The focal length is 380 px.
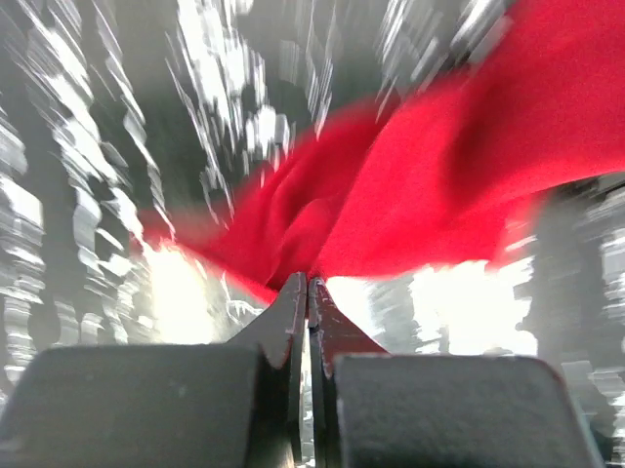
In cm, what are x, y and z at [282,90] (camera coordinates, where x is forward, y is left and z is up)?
(30.1, 2.5, 11.7)

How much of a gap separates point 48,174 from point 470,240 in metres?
0.34

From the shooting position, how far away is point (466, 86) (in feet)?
1.00

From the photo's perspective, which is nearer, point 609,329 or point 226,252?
point 226,252

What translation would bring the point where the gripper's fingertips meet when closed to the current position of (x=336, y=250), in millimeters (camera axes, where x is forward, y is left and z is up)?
(151, -20, 9)

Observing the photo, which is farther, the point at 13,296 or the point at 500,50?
the point at 500,50

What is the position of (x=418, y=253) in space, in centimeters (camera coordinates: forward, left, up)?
(31.8, -8.7, -1.3)

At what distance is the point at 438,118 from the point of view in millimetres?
286

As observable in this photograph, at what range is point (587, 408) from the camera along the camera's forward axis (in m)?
0.03

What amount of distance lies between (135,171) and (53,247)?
85 mm

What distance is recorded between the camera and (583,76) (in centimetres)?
26.7

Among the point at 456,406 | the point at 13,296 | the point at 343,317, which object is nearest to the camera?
the point at 456,406

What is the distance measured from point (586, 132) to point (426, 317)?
0.605ft

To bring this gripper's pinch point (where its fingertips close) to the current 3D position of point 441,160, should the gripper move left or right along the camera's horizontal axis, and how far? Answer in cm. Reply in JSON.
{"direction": "right", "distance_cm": 9.9}

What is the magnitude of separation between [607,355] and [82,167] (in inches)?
19.47

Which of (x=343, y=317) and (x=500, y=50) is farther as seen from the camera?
(x=500, y=50)

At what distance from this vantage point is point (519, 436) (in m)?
0.03

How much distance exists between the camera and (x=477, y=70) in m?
0.31

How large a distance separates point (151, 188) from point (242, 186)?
70 mm

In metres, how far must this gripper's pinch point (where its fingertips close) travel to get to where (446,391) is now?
0.12

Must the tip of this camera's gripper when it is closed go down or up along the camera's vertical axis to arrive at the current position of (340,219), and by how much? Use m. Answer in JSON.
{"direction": "up", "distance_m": 0.033}

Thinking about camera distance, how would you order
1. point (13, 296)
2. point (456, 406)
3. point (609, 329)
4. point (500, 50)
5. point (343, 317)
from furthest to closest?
point (609, 329)
point (500, 50)
point (13, 296)
point (343, 317)
point (456, 406)

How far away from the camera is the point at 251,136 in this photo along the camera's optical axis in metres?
0.30

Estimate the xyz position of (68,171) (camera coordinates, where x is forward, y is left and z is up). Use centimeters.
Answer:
(28.4, 18.5, 5.0)

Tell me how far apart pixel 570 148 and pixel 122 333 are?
0.36 meters

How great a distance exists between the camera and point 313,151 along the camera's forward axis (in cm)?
30.5

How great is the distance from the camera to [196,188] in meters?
0.30
